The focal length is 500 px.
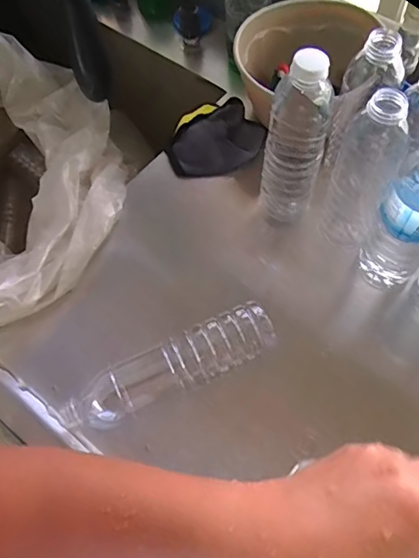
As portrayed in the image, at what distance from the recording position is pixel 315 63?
16.68 inches

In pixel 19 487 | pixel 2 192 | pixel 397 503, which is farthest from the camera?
pixel 2 192

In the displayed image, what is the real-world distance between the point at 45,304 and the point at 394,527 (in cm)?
40.1

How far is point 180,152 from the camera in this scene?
0.623 metres

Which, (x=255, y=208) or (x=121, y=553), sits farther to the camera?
(x=255, y=208)

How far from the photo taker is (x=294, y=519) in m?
0.289

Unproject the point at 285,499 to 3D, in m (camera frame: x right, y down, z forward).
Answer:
(0.044, 0.126, 0.300)

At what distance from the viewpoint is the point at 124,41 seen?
73.2 cm

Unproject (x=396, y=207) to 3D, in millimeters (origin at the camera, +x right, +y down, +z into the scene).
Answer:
(166, -64, 438)

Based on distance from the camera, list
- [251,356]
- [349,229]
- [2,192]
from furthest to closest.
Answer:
[2,192]
[349,229]
[251,356]

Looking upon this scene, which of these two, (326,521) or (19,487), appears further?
(19,487)

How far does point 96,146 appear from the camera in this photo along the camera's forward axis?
26.78 inches

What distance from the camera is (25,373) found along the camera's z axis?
598 millimetres

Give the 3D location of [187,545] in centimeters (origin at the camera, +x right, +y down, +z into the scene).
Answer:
(-1.2, 14.6, 29.1)

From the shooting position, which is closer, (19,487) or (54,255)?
(19,487)

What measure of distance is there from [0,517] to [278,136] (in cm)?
37.5

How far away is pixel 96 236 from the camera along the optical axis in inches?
22.26

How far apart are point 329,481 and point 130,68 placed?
666 mm

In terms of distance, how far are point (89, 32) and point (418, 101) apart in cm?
36.8

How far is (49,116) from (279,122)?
473mm

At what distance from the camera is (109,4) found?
2.594 feet

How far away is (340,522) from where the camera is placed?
28.5 cm

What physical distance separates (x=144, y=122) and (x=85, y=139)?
0.230 m
